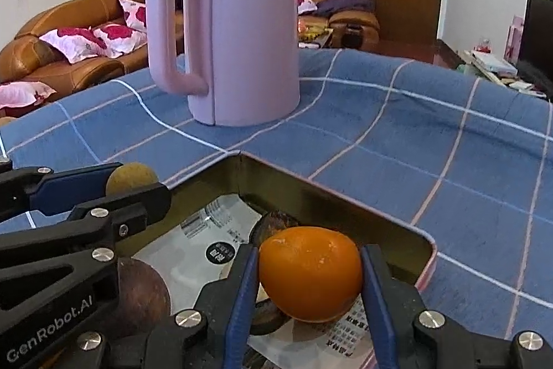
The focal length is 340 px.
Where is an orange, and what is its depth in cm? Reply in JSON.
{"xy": [309, 267], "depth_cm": 10.3}
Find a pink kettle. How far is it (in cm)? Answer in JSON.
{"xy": [239, 77], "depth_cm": 33.4}
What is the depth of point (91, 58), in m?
1.74
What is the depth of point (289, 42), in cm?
34.8
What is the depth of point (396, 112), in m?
0.35
